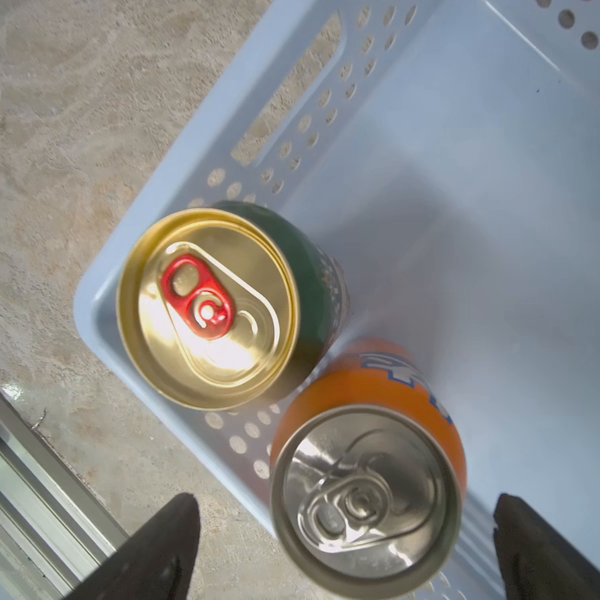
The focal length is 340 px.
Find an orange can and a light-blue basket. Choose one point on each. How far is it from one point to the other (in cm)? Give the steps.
Orange can: at (368, 463), depth ≈ 9.7 cm
Light-blue basket: at (578, 230), depth ≈ 18.7 cm
Gap across the image ≈ 15.0 cm
Depth gap = 18.7 − 9.7 = 9.0 cm
Straight-line distance = √(gap across the image² + depth gap²) = √(15.0² + 9.0²) = 17.5 cm
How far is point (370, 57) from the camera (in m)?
0.170
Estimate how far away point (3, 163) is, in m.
0.234
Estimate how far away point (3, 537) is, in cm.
25.1
